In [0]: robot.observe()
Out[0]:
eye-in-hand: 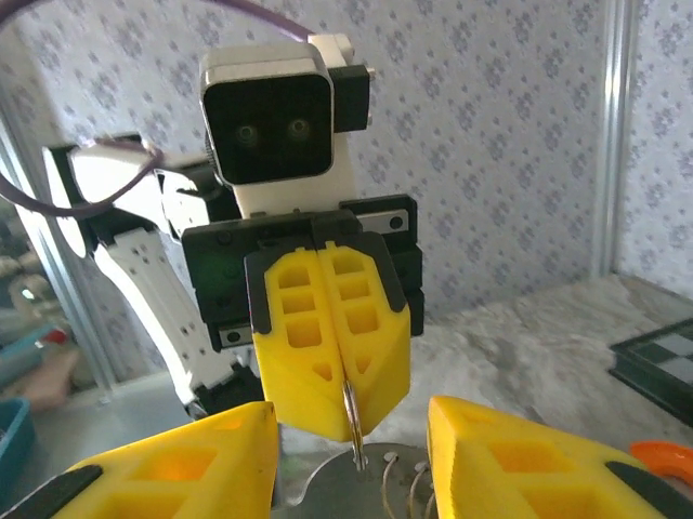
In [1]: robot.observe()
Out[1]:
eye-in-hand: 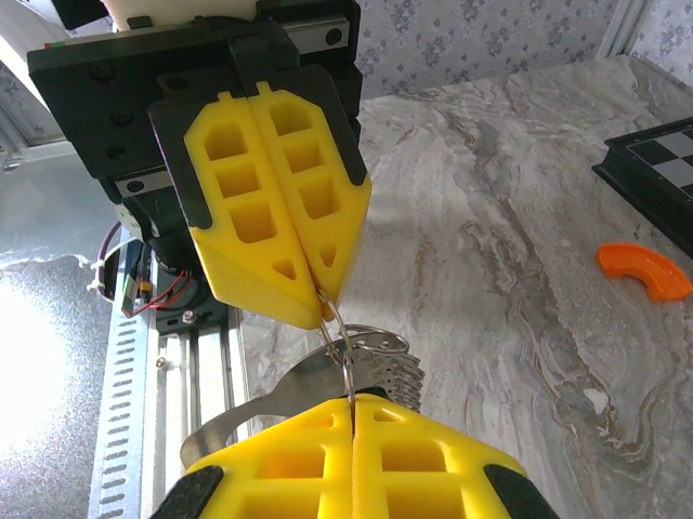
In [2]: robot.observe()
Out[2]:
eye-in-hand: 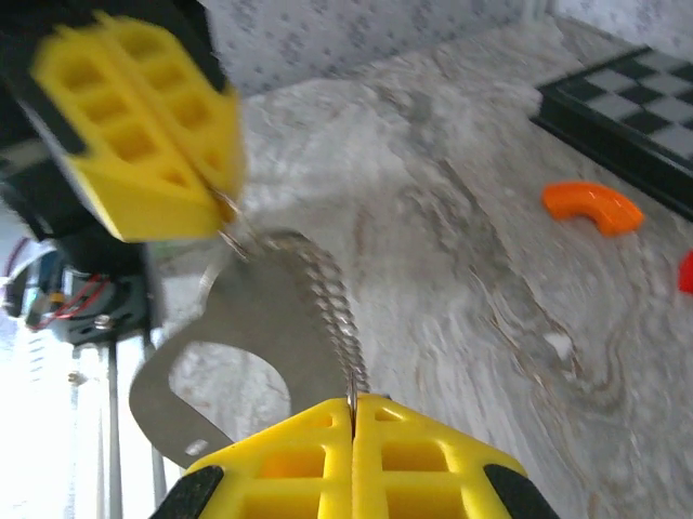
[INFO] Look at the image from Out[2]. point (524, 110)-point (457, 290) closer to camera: point (457, 290)
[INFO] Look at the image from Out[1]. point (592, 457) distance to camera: 33.1 cm
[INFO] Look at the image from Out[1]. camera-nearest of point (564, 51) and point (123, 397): point (123, 397)
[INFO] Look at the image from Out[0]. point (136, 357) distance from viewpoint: 77.9 cm
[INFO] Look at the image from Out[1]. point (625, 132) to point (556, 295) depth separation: 16.4 cm
